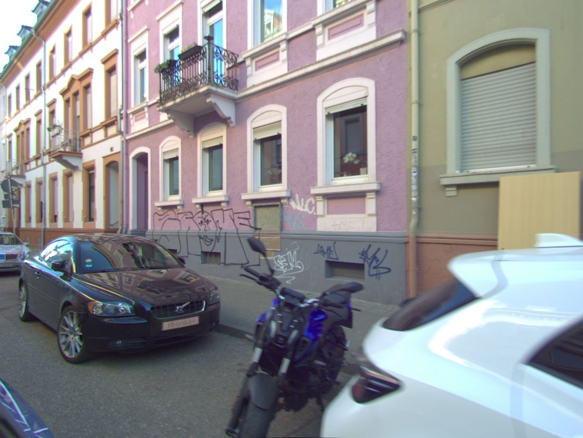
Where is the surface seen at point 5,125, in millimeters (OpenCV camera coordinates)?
(-21345, -6783, 27600)

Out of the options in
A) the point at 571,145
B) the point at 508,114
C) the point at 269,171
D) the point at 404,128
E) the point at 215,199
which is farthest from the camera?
the point at 215,199

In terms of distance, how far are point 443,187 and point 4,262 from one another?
12557mm

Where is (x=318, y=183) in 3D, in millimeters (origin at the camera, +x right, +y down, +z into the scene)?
(532, -673, 7073)

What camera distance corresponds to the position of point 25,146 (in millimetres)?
23444

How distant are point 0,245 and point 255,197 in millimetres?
9400

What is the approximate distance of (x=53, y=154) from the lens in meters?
16.1

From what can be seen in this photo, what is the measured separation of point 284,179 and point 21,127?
24.5 metres

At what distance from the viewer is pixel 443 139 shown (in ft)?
17.8

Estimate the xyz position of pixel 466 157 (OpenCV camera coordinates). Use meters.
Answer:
(2.60, -0.89, 5.35)

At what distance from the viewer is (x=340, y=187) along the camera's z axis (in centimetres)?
657

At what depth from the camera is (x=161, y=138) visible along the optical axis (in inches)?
446

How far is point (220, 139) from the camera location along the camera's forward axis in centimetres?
929

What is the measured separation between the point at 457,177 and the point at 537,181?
3.25 feet

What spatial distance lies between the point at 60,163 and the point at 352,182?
17584mm

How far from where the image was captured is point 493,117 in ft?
16.8

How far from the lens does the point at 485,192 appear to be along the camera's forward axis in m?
5.05

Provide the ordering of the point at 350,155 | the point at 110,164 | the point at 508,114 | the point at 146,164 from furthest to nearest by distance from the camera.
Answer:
the point at 110,164
the point at 146,164
the point at 350,155
the point at 508,114

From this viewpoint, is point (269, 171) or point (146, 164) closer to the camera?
point (269, 171)

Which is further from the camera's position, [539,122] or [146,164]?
[146,164]

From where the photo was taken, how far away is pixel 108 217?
14.6m

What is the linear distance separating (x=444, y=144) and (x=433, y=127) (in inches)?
12.5

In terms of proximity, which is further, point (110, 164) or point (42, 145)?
point (42, 145)
